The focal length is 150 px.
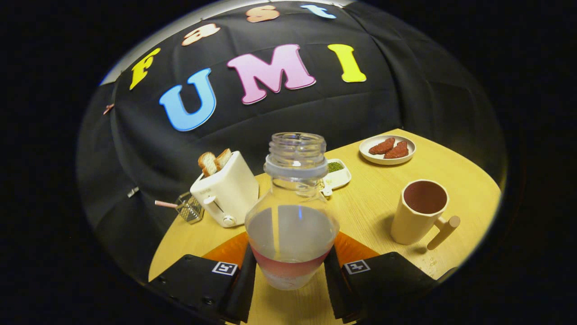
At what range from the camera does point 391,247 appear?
169 mm

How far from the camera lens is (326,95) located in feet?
1.960

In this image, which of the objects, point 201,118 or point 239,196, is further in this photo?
point 201,118

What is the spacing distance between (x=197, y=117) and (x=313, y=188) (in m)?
0.683

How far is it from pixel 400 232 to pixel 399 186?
180 millimetres

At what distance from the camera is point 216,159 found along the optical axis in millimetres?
331

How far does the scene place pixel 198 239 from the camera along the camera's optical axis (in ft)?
1.058

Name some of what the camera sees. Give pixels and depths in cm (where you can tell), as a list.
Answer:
- cream toaster [225, 191]: 29.0 cm
- plate [387, 151]: 42.8 cm
- clear glass bottle [290, 225]
- orange coaster [227, 250]: 9.1 cm
- small glass holder [189, 207]
- cream cup [417, 212]

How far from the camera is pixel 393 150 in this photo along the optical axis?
41.6 centimetres

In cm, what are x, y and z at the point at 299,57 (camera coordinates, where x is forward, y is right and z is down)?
(50.0, 3.6, -59.4)

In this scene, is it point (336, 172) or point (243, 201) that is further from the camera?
point (336, 172)

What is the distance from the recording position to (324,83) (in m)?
0.572

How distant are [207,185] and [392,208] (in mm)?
395

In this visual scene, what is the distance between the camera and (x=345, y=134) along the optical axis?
2.272 ft

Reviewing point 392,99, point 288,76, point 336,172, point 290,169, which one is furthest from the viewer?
point 392,99

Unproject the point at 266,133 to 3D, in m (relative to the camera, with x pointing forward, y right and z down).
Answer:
(0.622, -0.110, -0.175)

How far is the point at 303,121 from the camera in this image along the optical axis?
0.630 metres

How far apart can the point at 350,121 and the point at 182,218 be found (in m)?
0.920
